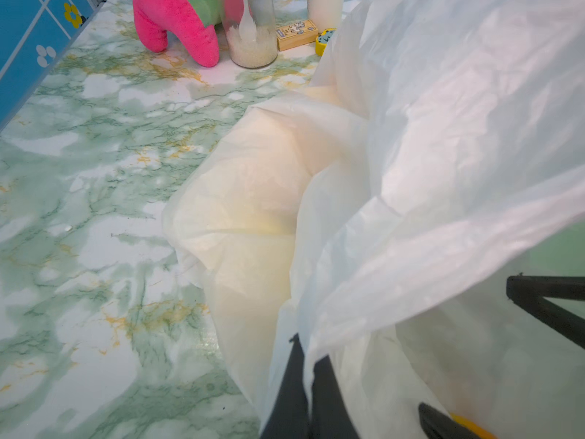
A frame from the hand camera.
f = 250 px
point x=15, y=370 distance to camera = 0.180 metres
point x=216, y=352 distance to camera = 0.181 metres
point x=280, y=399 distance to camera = 0.067 metres
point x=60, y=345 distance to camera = 0.185 metres
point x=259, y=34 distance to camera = 0.280 metres
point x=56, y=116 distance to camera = 0.280 metres
